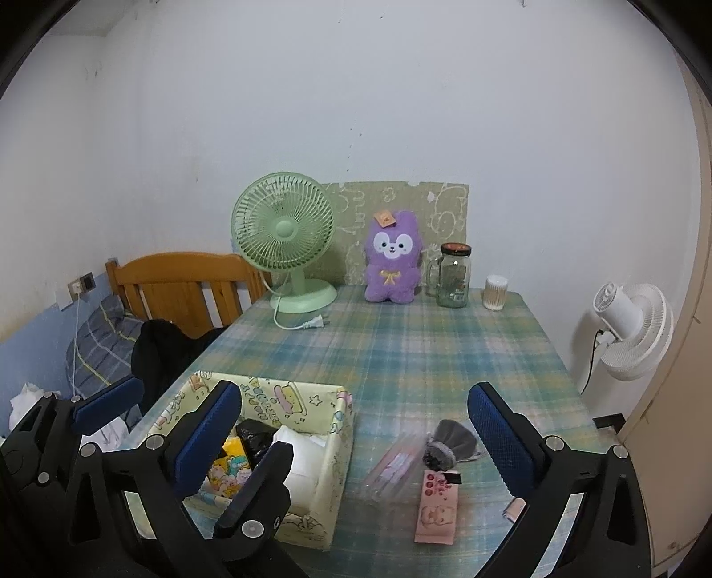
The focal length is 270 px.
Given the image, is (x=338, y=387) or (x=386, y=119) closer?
(x=338, y=387)

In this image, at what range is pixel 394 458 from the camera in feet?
0.915

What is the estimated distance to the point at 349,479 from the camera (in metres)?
0.268

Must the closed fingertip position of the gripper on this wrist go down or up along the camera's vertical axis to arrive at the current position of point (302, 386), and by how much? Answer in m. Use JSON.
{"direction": "down", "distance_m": 0.049}

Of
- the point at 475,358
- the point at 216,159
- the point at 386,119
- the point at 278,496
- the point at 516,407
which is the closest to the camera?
the point at 278,496

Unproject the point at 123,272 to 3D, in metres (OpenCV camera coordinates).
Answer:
(-1.066, -0.153, 0.925)

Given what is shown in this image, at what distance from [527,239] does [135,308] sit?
5.148 feet

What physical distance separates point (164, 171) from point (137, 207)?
0.754 feet

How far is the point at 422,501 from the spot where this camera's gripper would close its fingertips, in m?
0.208

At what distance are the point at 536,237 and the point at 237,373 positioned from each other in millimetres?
774

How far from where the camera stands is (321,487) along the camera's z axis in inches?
6.93

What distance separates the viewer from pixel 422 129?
21.64 inches

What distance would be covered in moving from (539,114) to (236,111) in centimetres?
82.6

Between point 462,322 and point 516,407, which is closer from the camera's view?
point 516,407

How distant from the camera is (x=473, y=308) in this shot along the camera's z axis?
0.609 metres

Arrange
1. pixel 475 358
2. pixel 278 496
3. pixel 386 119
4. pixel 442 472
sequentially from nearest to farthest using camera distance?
1. pixel 278 496
2. pixel 442 472
3. pixel 475 358
4. pixel 386 119

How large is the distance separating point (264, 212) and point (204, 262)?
43.6 cm

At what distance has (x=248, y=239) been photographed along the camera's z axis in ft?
1.699

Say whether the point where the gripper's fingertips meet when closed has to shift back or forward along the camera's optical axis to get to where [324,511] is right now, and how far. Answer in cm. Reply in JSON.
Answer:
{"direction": "forward", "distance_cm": 3.7}

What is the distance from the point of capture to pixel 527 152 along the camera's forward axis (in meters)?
0.510

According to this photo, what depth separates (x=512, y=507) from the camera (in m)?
0.200

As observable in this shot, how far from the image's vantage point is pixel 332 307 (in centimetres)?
65.5

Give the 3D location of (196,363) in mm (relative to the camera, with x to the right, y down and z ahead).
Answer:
(-313, 114, 473)

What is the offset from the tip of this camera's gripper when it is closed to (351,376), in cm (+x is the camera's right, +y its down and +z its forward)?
(-0.6, 7.8, 30.6)

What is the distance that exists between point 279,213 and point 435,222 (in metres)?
0.384

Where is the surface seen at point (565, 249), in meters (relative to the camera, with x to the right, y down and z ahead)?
(0.595, -0.160, 0.591)

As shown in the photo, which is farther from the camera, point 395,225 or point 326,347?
point 395,225
